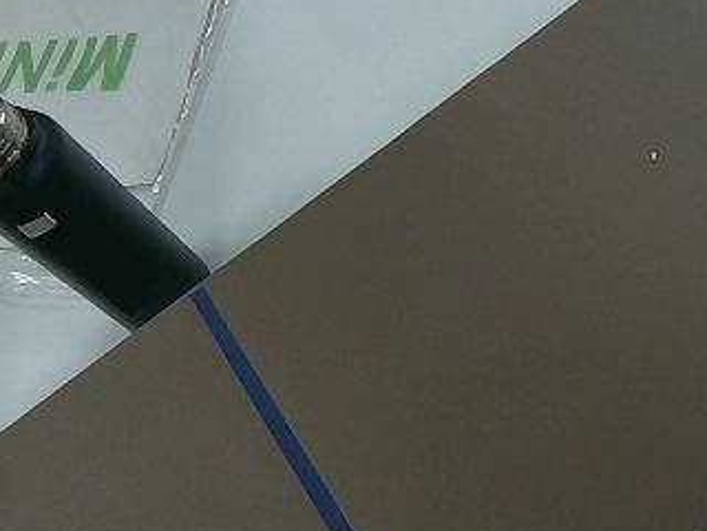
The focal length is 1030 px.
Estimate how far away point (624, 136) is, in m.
0.576
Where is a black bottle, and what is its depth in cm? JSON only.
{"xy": [16, 169], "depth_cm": 56.2}
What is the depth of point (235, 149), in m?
0.797
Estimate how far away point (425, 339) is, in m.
0.550
